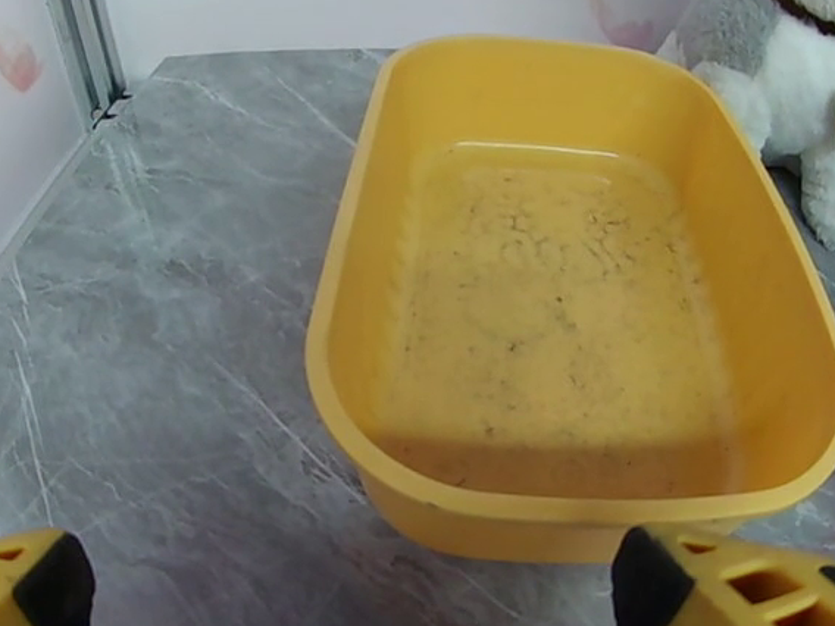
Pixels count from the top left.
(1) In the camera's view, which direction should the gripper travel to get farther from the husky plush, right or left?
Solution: left
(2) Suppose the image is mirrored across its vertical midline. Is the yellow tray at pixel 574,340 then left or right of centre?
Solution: left
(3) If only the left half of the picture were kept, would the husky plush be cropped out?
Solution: yes
